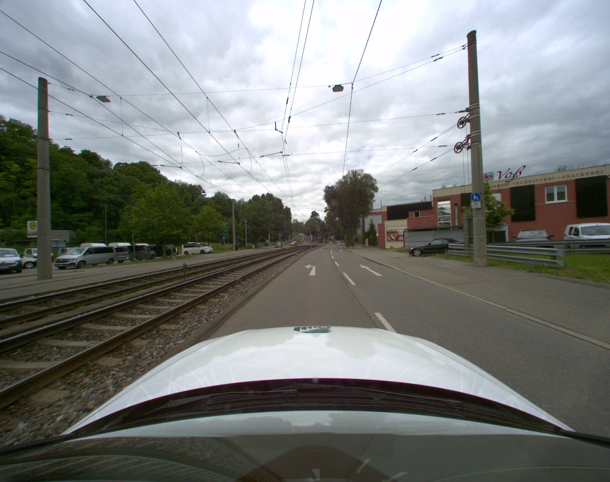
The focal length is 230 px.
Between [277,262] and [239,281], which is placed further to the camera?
[277,262]

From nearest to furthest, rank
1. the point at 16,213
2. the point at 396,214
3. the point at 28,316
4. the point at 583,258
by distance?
the point at 28,316, the point at 583,258, the point at 396,214, the point at 16,213

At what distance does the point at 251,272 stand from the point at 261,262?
21.6 ft

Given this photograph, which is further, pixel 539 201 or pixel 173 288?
pixel 539 201

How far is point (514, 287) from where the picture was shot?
663cm

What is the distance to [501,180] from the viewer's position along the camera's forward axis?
23464 millimetres

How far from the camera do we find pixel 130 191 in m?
79.0

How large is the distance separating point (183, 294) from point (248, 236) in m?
54.8

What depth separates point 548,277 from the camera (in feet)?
24.5

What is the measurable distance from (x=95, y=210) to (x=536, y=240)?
93215 millimetres

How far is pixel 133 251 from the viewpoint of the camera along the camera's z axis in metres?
23.9

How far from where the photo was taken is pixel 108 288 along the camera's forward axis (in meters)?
8.37

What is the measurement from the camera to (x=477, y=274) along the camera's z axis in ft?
29.6

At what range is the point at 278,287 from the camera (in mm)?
7343

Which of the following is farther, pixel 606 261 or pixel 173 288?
pixel 606 261

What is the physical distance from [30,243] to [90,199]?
1185 inches

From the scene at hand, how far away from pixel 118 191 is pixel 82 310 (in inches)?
3684

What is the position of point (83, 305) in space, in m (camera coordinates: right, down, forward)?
(-5.86, 1.69, 5.92)

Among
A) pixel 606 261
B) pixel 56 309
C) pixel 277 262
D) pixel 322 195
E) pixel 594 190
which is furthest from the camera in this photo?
pixel 322 195

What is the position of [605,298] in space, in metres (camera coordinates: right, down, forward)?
(6.71, 1.32, 5.18)

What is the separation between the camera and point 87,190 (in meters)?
66.5

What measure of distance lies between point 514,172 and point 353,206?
22.7 meters

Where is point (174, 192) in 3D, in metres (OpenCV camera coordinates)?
(-16.75, -5.76, 28.36)
